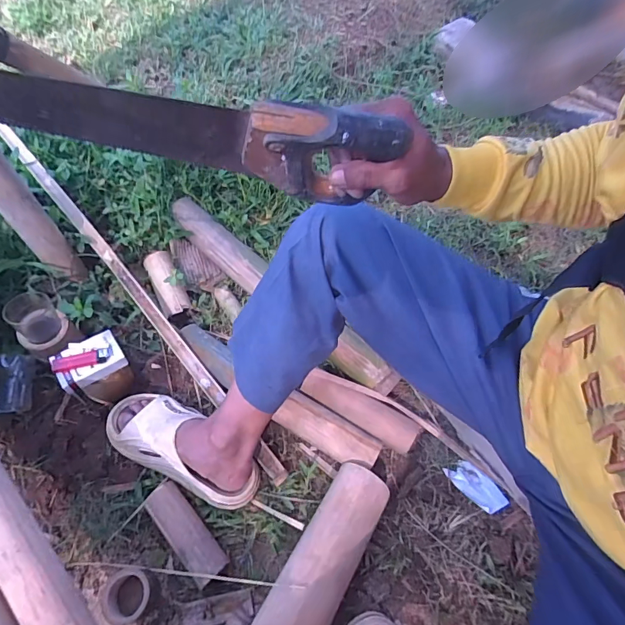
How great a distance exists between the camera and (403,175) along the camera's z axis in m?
0.33

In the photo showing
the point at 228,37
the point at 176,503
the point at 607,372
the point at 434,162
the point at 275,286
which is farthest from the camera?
the point at 228,37

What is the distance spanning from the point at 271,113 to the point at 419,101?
107.4 cm

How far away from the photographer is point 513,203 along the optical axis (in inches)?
15.47

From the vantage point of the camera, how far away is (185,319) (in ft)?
2.60

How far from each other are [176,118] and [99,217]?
0.63 m

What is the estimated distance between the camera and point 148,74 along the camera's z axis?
3.629 feet

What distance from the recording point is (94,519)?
615 millimetres

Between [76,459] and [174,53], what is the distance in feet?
3.54

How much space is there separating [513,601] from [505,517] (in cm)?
12.0

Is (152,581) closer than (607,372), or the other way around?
(607,372)

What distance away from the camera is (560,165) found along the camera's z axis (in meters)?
0.37

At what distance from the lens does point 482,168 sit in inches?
14.42

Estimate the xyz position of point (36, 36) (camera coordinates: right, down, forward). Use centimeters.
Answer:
(-77.4, -77.6, 113.8)

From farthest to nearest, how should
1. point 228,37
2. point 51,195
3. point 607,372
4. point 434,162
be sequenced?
point 228,37 → point 51,195 → point 434,162 → point 607,372

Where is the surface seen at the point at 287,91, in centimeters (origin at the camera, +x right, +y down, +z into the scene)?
(-6.6, -58.3, 107.1)

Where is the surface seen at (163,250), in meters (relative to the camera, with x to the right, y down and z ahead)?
(-0.315, -0.132, 0.856)

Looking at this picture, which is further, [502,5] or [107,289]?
[502,5]

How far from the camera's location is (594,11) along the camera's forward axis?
5.059 ft

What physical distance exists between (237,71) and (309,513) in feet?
3.60

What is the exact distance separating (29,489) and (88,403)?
15.3 cm

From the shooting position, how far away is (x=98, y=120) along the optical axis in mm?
298

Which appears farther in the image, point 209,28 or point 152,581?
point 209,28
